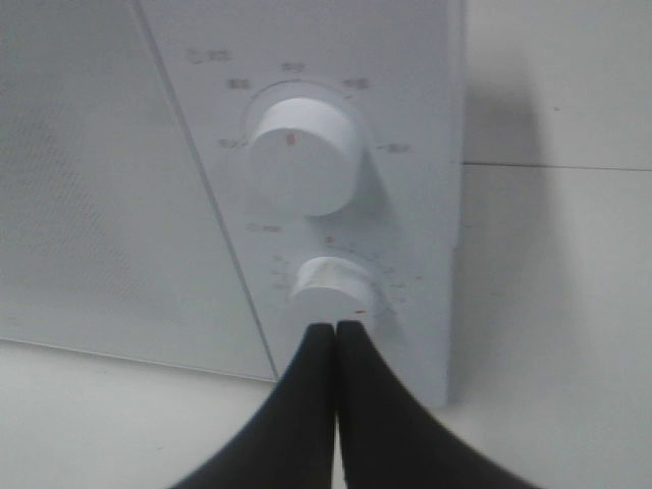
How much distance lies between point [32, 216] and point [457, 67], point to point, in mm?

200 millimeters.

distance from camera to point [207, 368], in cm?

30.1 centimeters.

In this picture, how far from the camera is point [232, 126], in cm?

17.6 centimeters.

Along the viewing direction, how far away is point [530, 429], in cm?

27.8 centimeters.

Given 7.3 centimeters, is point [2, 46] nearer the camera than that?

No.

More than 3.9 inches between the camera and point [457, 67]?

Yes.

